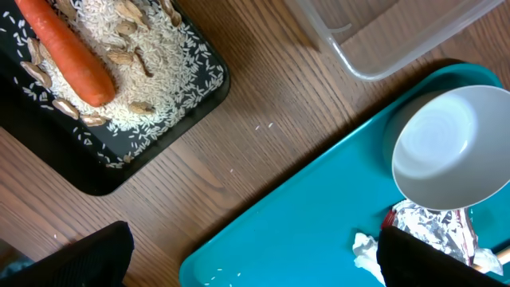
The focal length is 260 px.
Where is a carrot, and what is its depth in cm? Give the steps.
Location: (68, 52)
Edge pixels: (52, 58), (79, 38)
Size in pixels = sqrt((79 - 52)^2 + (58 - 38)^2) = 34 px
Actual size ≈ 2.7 cm
Distance from the camera = focal length * actual size / size in pixels = 260 * 2.7 / 34 = 20.6 cm
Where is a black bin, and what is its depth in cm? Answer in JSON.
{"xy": [88, 171], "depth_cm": 26.0}
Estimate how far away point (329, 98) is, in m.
0.257
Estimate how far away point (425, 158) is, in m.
0.274
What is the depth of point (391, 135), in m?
0.239
